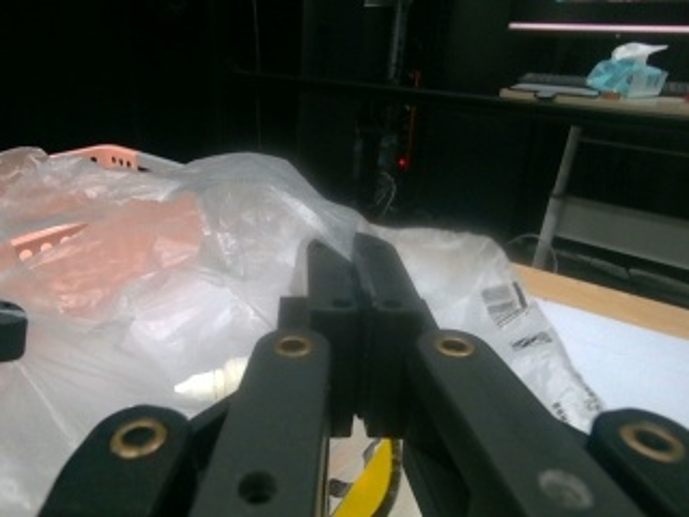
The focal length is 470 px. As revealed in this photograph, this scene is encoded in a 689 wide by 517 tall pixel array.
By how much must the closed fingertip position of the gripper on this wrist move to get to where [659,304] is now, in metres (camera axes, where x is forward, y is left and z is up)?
(0.356, -0.300, -0.038)

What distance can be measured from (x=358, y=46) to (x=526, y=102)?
0.940 m

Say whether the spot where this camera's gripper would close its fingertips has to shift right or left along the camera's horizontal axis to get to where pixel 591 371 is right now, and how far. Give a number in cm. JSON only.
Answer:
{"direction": "right", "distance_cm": 17.6}

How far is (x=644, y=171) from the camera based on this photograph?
148.4cm

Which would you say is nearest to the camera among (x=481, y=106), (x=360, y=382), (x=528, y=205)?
(x=360, y=382)

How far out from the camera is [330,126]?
1753 mm

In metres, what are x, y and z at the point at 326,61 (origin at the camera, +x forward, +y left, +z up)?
(1.602, 0.065, 0.676)

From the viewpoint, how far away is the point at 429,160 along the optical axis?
6.718 feet

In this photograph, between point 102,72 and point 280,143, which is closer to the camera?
point 102,72

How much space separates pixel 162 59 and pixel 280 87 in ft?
1.255

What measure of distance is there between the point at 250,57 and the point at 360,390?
160.9 centimetres

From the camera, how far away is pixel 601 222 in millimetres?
1594

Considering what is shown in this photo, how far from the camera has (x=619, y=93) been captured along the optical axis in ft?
3.733

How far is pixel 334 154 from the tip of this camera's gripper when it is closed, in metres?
1.759

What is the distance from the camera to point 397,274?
94mm

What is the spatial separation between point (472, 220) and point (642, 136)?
647 mm

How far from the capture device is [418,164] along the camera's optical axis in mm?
2102

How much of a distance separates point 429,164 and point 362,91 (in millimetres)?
873

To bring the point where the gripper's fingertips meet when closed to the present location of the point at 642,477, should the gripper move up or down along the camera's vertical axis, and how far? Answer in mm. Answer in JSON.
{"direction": "down", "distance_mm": 17}

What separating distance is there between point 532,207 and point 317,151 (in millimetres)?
795

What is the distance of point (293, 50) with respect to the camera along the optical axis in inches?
58.24

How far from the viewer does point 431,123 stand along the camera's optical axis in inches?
78.49

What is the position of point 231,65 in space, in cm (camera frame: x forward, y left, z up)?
(147.9, 36.5, 62.1)

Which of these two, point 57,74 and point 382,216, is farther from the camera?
point 382,216

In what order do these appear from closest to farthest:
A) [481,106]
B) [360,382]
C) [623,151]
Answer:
[360,382]
[481,106]
[623,151]

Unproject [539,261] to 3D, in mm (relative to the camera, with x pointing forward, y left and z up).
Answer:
(1700, -682, -11)

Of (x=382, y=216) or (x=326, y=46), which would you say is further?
(x=382, y=216)
